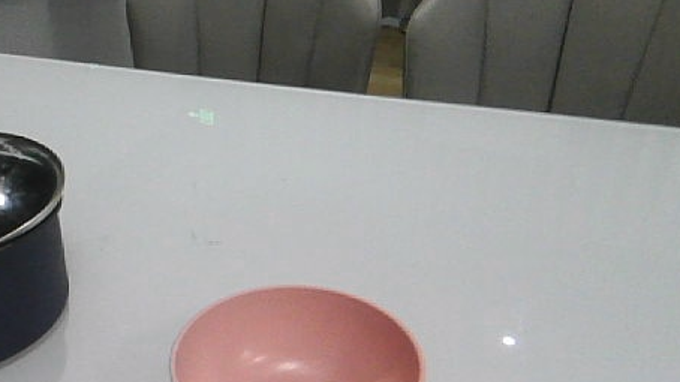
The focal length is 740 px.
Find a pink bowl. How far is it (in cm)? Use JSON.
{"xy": [268, 343], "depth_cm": 45.2}
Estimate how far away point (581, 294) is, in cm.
53.9
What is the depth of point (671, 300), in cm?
53.1
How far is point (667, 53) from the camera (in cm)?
111.8
